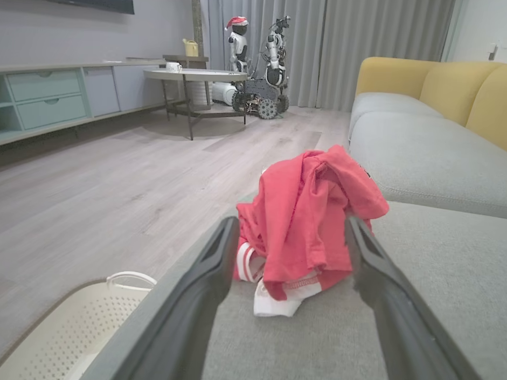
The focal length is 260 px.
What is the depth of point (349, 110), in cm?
358.9
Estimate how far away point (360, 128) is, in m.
1.310
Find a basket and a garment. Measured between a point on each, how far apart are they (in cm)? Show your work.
Basket: at (74, 331), depth ≈ 55.0 cm
Garment: at (303, 222), depth ≈ 23.5 cm
Difference across the image ≈ 54.6 cm
Depth difference = 55.0 − 23.5 = 31.5 cm
Distance = √(difference across the image² + depth difference²) = √(54.6² + 31.5²) = 63.0 cm
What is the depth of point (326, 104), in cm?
363.1
